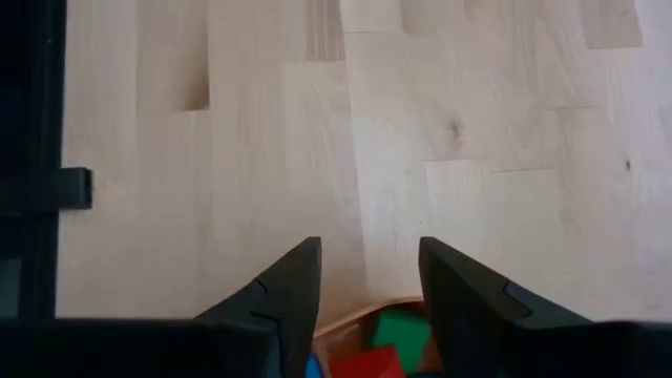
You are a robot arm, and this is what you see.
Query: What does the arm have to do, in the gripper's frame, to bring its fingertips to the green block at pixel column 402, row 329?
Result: right: 0.025 metres / down: 0.082 metres / forward: 0.053 metres
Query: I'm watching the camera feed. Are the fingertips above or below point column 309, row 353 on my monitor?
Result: above
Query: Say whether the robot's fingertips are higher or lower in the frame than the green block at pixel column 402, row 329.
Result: higher
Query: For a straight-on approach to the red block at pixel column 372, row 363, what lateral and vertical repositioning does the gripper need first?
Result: right: 0.008 metres / down: 0.097 metres
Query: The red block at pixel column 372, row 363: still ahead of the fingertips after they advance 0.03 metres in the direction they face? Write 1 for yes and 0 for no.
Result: 1
